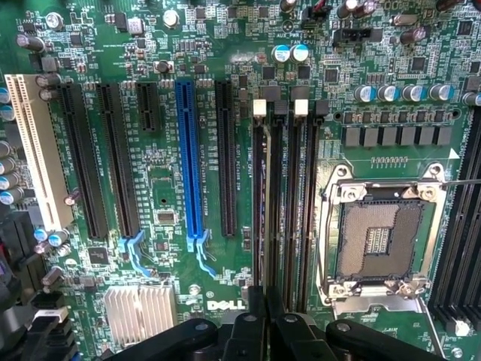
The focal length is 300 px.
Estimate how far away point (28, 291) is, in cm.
18.2
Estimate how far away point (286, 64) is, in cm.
15.6
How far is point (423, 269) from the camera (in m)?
0.197
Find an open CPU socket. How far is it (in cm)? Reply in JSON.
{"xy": [379, 234], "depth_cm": 18.9}
